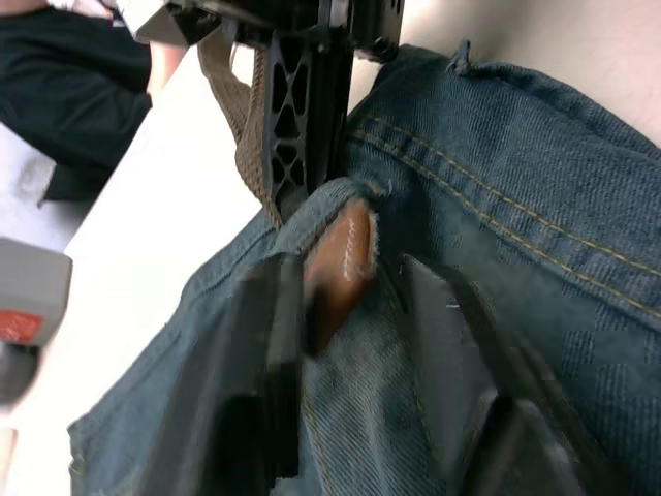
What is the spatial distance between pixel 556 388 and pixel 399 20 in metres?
0.129

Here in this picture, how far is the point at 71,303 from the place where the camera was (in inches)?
19.27

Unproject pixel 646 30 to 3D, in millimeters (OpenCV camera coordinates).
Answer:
(95, -65, 120)

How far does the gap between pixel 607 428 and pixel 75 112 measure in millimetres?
995

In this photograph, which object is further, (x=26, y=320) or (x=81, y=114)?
(x=81, y=114)

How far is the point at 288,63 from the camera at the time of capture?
132mm

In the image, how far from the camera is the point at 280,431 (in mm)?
62

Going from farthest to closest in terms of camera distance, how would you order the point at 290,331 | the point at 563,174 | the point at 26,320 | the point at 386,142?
the point at 26,320 → the point at 386,142 → the point at 563,174 → the point at 290,331

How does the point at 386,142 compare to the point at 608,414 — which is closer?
the point at 608,414

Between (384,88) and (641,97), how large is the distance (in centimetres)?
8.5

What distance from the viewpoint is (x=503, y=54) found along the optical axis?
0.160m

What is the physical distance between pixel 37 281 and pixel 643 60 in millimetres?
555

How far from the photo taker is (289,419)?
0.062 meters

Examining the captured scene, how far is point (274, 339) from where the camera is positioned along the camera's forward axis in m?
0.063

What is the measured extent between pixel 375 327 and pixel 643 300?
62mm

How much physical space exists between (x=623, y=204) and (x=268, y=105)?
4.26 inches

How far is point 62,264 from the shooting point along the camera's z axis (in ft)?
1.637

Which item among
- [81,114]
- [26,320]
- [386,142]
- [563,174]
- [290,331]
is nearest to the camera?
[290,331]

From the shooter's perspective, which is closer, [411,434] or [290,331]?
[290,331]

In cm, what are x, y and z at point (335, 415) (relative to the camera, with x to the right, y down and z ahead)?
(0.2, 4.6, 11.1)

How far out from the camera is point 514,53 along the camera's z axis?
0.510 ft

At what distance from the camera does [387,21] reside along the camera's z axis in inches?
5.18

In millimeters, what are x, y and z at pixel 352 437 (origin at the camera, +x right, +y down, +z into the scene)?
(6, 51, 109)
